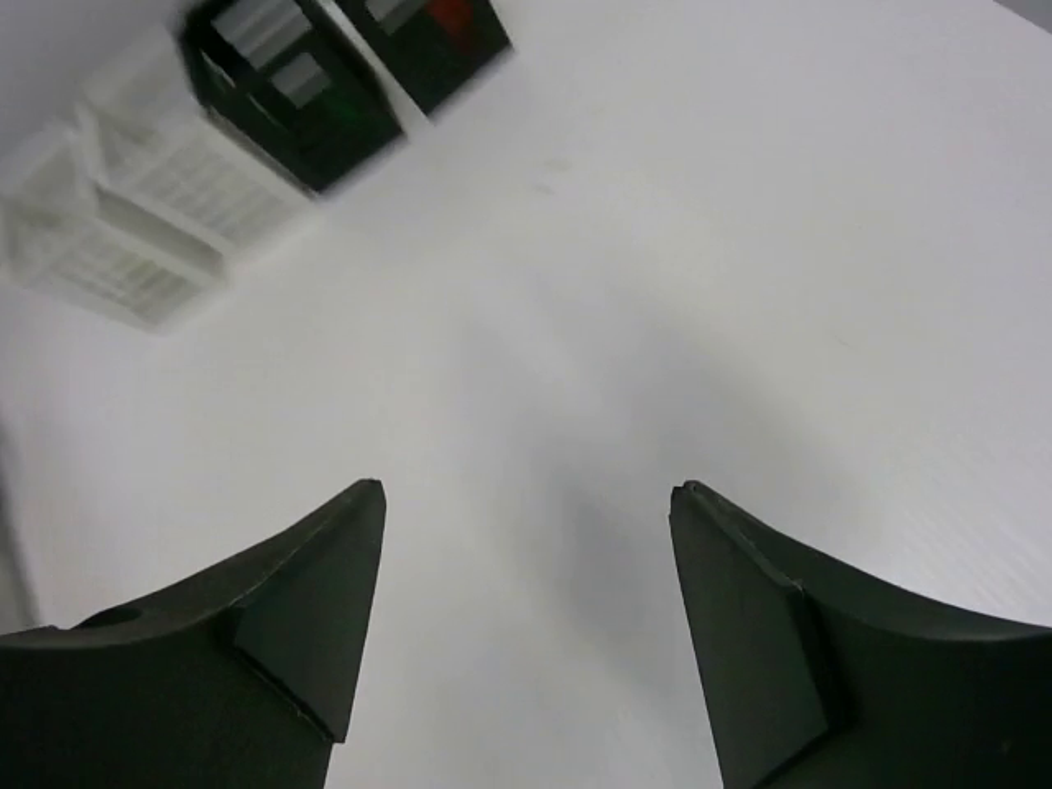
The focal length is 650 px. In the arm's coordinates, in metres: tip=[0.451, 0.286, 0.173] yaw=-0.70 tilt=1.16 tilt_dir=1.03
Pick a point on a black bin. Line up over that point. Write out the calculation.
Black bin: at (433, 41)
Where the gripper would land: (657, 544)
Offset right in the picture ≈ -0.113 m
Offset up in the picture ≈ 0.306 m
Picture right, in the arm's axes = (cos(yaw), sin(yaw)) = (cos(-0.70), sin(-0.70)) = (0.765, -0.644)
Picture up, in the arm's axes = (-sin(yaw), cos(yaw)) = (0.644, 0.765)
Move = offset right × picture right + offset up × picture up = -0.113 × (0.765, -0.644) + 0.306 × (0.644, 0.765) = (0.111, 0.307) m
Goal = tip + move = (0.451, 0.286) + (0.111, 0.307) = (0.562, 0.593) m
Length of the move = √(0.111² + 0.307²) = 0.326 m
Already lined up (within 0.02 m)? 0.326 ≥ 0.02, so no
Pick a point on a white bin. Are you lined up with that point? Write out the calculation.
White bin: at (158, 155)
Where the gripper would land: (657, 544)
Offset right in the picture ≈ -0.263 m
Offset up in the picture ≈ 0.225 m
Picture right, in the arm's axes = (cos(yaw), sin(yaw)) = (cos(-0.70), sin(-0.70)) = (0.765, -0.644)
Picture up, in the arm's axes = (-sin(yaw), cos(yaw)) = (0.644, 0.765)
Move = offset right × picture right + offset up × picture up = -0.263 × (0.765, -0.644) + 0.225 × (0.644, 0.765) = (-0.056, 0.341) m
Goal = tip + move = (0.451, 0.286) + (-0.056, 0.341) = (0.395, 0.627) m
Length of the move = √((-0.056)² + 0.341²) = 0.346 m
Lined up (within 0.02 m)? 0.346 ≥ 0.02, so no
